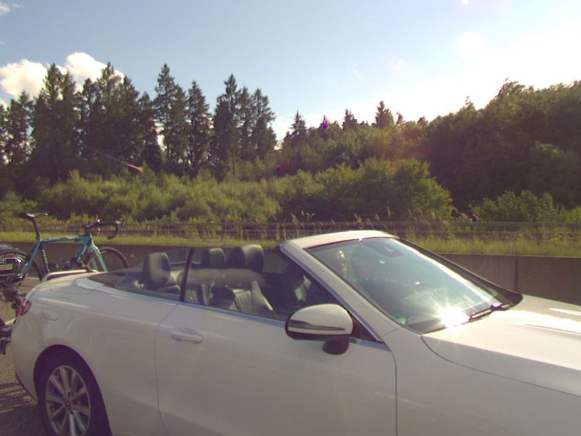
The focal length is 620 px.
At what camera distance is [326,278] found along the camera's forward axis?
4.55 metres

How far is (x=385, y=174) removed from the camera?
3702 cm

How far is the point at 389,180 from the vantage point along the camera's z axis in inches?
1495

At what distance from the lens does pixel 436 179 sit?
38533 mm

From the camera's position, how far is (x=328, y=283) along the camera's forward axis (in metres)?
4.48

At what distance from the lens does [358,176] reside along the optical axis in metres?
38.8

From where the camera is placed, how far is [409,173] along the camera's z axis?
122 feet

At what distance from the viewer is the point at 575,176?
83933mm

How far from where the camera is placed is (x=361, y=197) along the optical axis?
37549mm
